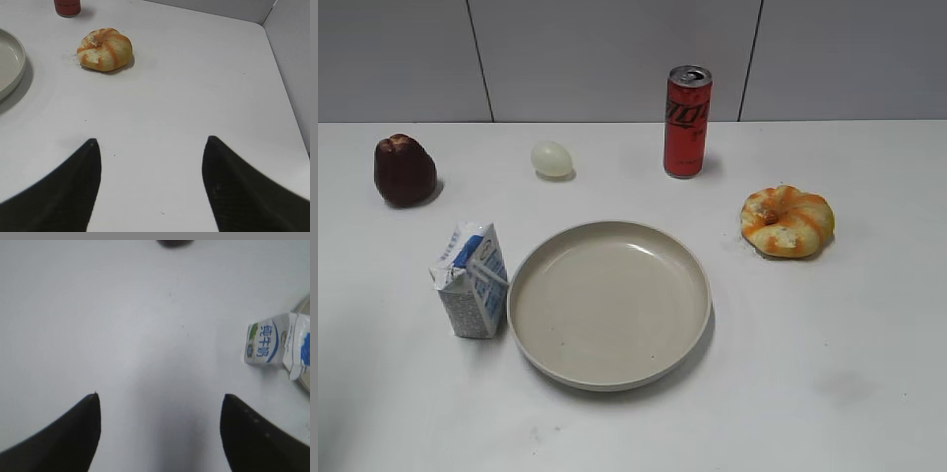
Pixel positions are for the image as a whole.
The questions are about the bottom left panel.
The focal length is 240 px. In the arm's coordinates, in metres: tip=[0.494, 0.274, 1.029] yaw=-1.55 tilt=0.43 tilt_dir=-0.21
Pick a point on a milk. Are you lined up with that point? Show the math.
Milk: at (272, 344)
Going straight down, the gripper lands at: (140, 380)
Offset right in the picture ≈ 0.167 m
Offset up in the picture ≈ 0.053 m
Picture right, in the arm's axes = (cos(yaw), sin(yaw)) = (cos(-1.55), sin(-1.55)) = (0.021, -1.000)
Picture up, in the arm's axes = (-sin(yaw), cos(yaw)) = (1.000, 0.021)
Move = offset right × picture right + offset up × picture up = 0.167 × (0.021, -1.000) + 0.053 × (1.000, 0.021) = (0.057, -0.166) m
Goal = tip + move = (0.494, 0.274) + (0.057, -0.166) = (0.551, 0.108) m
Length of the move = √(0.057² + (-0.166)²) = 0.176 m
Lined up (within 0.02 m)? 0.176 ≥ 0.02, so no
